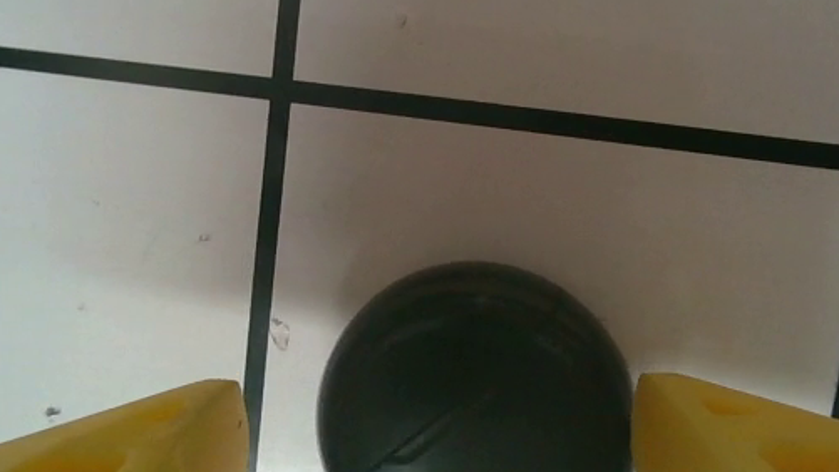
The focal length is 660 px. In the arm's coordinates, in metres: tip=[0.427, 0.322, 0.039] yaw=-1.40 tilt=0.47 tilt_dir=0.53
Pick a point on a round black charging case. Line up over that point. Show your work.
Round black charging case: at (473, 414)
Spot straight below the gripper: (444, 395)
Gap right in the image ~ 0.005 m
Gap up in the image ~ -0.003 m
Image right, in the arm's axes = (cos(yaw), sin(yaw)) = (cos(-1.40), sin(-1.40)) = (0.170, -0.985)
Image up, in the arm's axes = (-sin(yaw), cos(yaw)) = (0.985, 0.170)
Move = gap right * image right + gap up * image up = 0.005 * (0.170, -0.985) + (-0.003) * (0.985, 0.170) = (-0.002, -0.005) m
Target = tip + move = (0.427, 0.322) + (-0.002, -0.005) = (0.425, 0.317) m
Length of the move = sqrt((-0.002)**2 + (-0.005)**2) = 0.005 m
Lined up before the move (within 0.02 m)? 0.005 < 0.02, so yes
